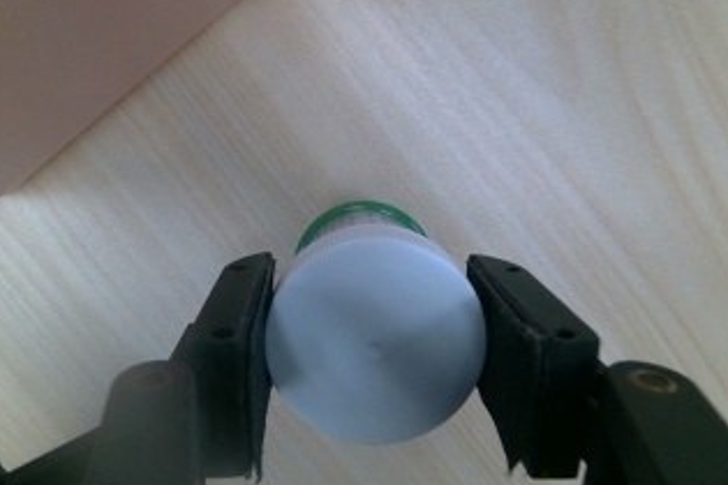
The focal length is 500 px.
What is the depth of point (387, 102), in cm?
15.1
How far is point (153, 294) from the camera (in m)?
0.171
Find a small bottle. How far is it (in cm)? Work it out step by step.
Location: (375, 317)
Endpoints: (296, 258), (451, 413)
Apparent size = √((451 − 296)² + (413 − 258)²) = 219 px
Actual size ≈ 3.9 cm
Distance = focal length × actual size ÷ apparent size = 500 × 3.9 ÷ 219 = 8.9 cm
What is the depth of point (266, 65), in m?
0.151
